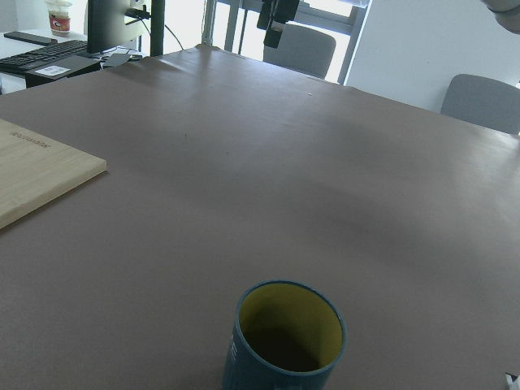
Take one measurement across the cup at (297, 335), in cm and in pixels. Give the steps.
Actual size ≈ 8.0 cm
Opposite edges: (231, 335), (346, 335)
Apparent size = 346 - 231 = 115 px
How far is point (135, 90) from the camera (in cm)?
88.5
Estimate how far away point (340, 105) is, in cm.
112.9
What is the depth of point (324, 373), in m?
0.24
